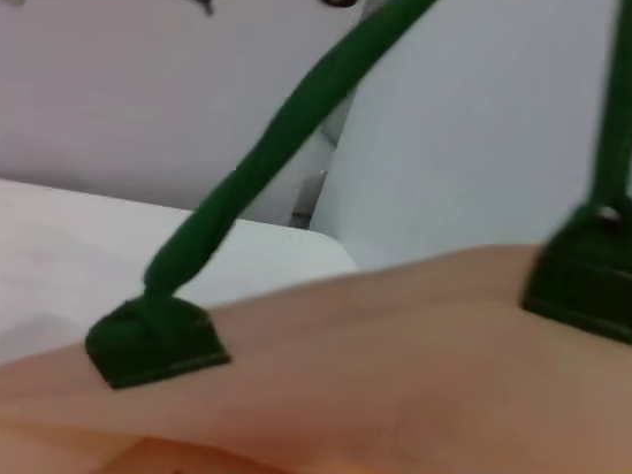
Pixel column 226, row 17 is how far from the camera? 69.1 cm
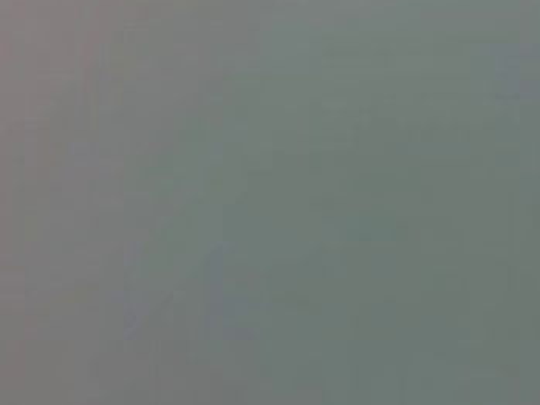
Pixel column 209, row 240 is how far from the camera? 36.2 cm
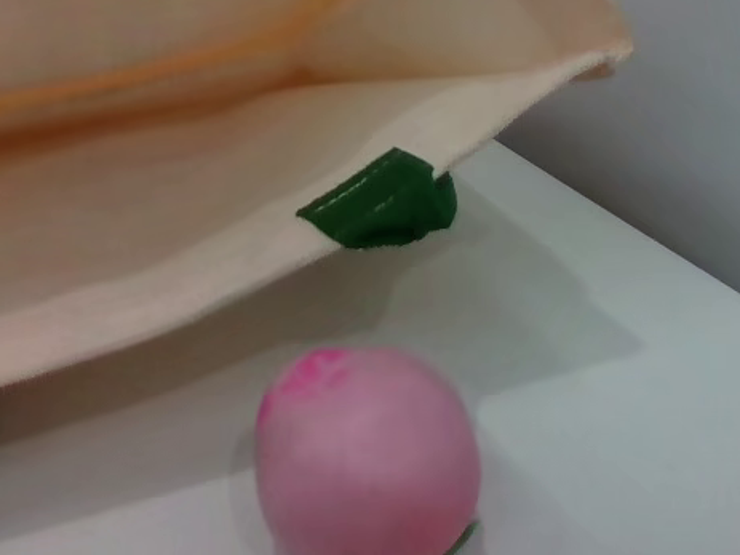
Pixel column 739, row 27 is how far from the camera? 39.3 cm
